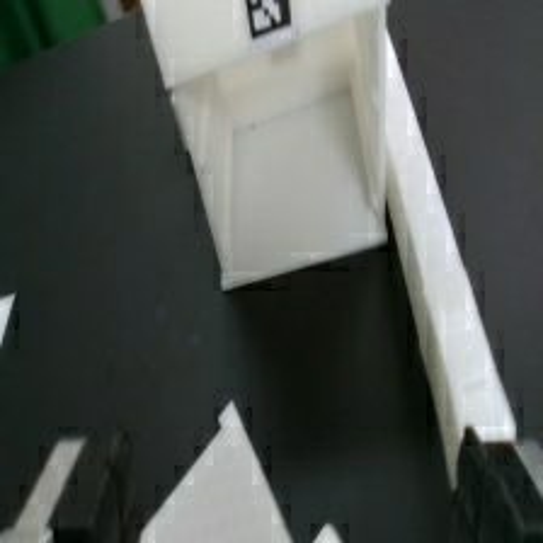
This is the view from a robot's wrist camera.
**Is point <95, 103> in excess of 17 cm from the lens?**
yep

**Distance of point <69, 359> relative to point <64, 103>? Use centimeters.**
The distance separating point <64, 103> and point <69, 359> is roughly 21.0 cm.

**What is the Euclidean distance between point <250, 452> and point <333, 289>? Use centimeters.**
As the crow flies, point <250, 452> to point <333, 289> is 9.8 cm.

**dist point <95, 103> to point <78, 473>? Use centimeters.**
Between point <95, 103> and point <78, 473>, the distance is 37.3 cm.

